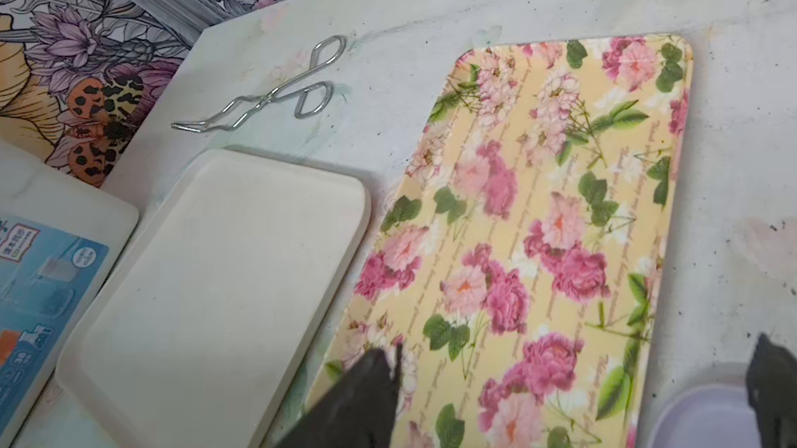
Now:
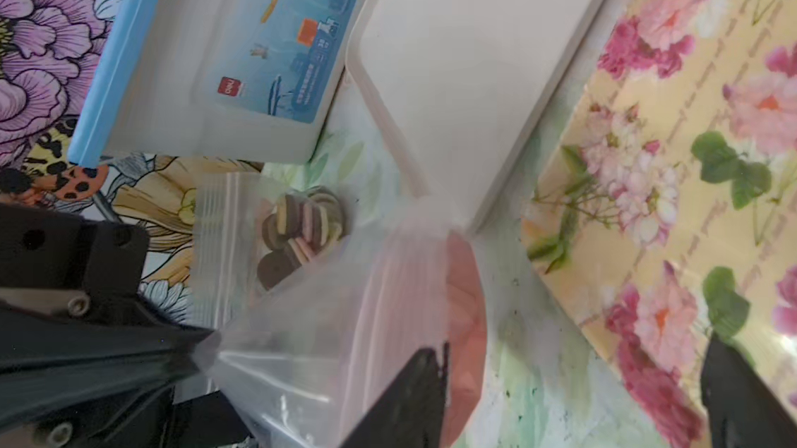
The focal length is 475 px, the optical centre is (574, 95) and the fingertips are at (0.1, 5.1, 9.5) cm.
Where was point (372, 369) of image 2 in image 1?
out of view
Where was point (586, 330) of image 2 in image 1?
out of view
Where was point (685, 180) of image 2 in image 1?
[420, 355]
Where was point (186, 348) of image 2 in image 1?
out of view
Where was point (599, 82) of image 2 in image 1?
[356, 304]
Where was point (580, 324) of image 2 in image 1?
out of view
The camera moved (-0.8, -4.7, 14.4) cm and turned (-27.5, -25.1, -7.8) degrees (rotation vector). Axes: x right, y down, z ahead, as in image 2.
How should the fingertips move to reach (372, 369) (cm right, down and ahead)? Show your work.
Same point in image 1: out of view, so can't triangulate
Estimated depth ≈ 13.7 cm
Right of the camera ≈ -5.8 cm
Down from the camera ≈ 7.3 cm
From the fingertips = (right, down, depth) − fingertips = (-5.8, 7.3, 13.7) − (0.1, 5.1, 9.5) = (-5.9, 2.2, 4.2) cm
Between the fingers? no
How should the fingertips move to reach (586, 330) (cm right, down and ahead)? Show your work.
Same point in image 1: out of view, so can't triangulate
Estimated depth ≈ 20.6 cm
Right of the camera ≈ 0.5 cm
Down from the camera ≈ 9.5 cm
From the fingertips = (right, down, depth) − fingertips = (0.5, 9.5, 20.6) − (0.1, 5.1, 9.5) = (0.4, 4.4, 11.1) cm
Between the fingers? no
